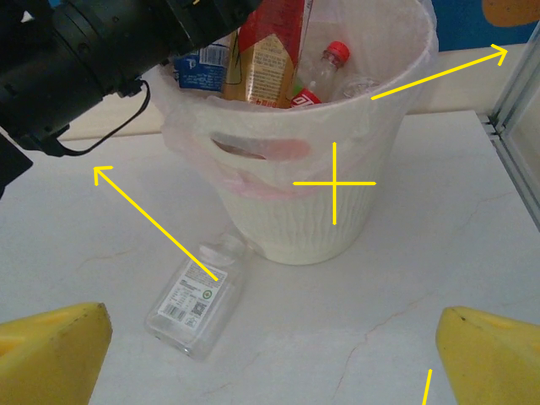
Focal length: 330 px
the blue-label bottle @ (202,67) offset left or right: left by 6.9cm
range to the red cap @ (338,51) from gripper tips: 40.3cm
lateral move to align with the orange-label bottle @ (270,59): left by 0.2cm
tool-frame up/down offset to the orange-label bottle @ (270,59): up by 5.2cm
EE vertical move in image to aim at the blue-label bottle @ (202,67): up
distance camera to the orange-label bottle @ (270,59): 32.1cm
